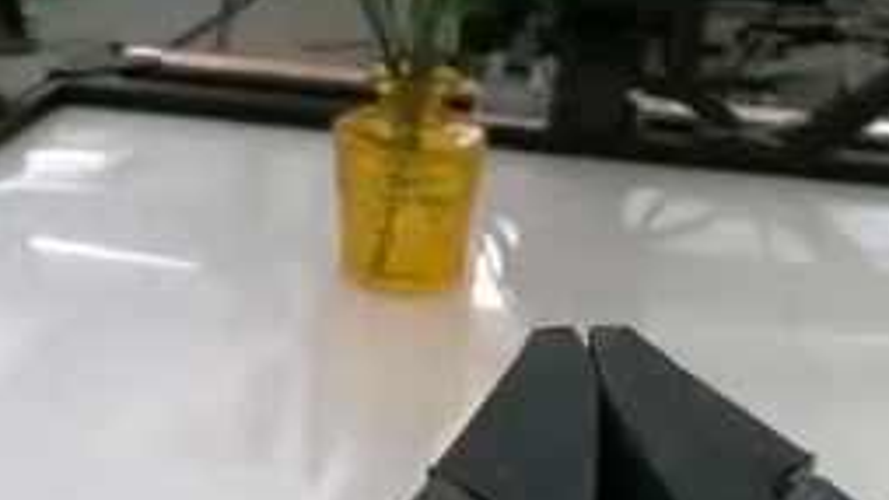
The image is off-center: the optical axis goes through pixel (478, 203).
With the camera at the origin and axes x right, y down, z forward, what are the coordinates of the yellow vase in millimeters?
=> (-31, -29, 523)
